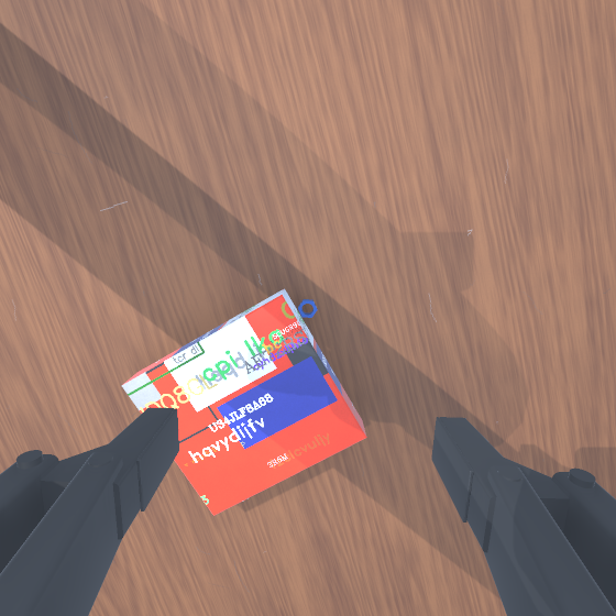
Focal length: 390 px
**Question:** Depth to the nut at [310, 314], please. Use centimeters. Roughly is fine.
**Answer:** 22 centimetres.

**Question:** How far does the box at [250, 403] lie from the point of view of this shot, in centimeters? Roughly is fine.
**Answer:** 21 centimetres.

**Question:** What's the distance to the spot at pixel [484, 160] from the camera position, in centimeters? Roughly is fine.
**Answer:** 21 centimetres.

